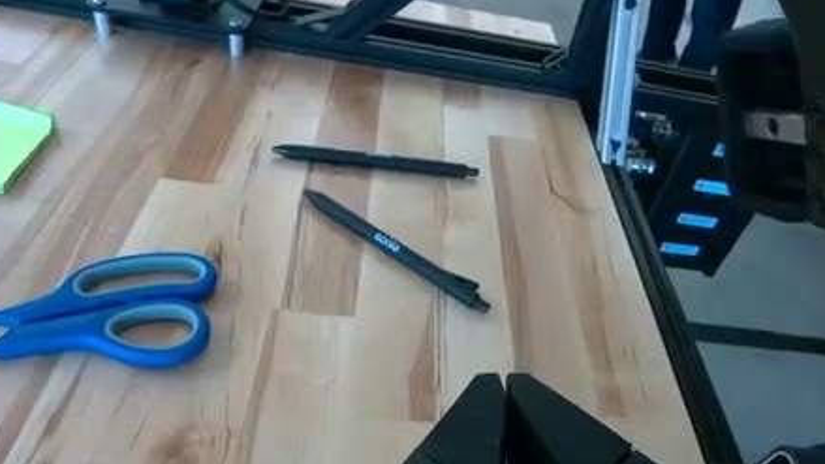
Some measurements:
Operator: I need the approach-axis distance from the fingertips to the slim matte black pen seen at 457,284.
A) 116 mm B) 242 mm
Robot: B
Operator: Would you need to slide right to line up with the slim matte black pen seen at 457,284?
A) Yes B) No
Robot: B
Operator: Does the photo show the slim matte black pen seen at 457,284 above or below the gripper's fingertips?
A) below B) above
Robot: B
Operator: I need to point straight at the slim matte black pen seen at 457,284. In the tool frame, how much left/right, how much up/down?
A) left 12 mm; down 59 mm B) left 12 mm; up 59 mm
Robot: A
